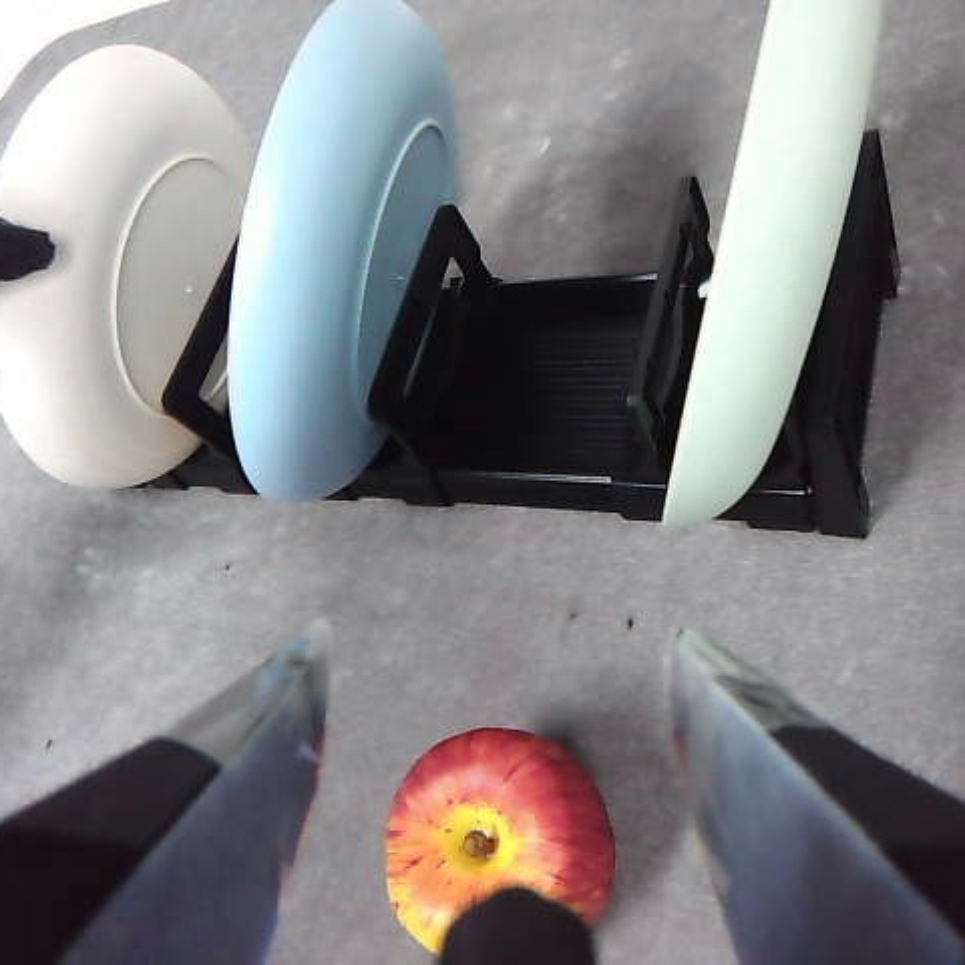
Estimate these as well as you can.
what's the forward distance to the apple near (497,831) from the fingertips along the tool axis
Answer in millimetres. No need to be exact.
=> Around 101 mm
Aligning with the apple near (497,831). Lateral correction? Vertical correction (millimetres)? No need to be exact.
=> 1 mm left, 125 mm down
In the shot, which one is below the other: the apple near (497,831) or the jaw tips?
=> The apple near (497,831)
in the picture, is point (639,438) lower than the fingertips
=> No
